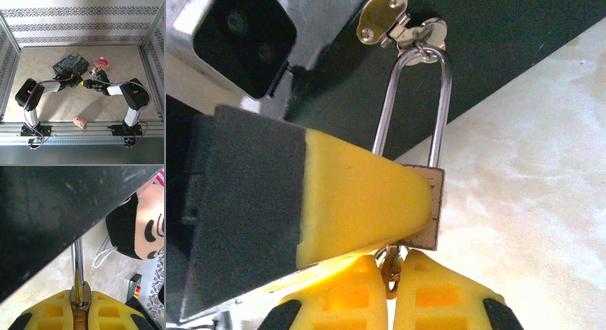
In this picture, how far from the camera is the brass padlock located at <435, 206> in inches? About 3.3 inches
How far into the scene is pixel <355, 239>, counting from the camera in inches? About 2.7 inches
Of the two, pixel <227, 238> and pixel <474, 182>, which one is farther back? Pixel <474, 182>
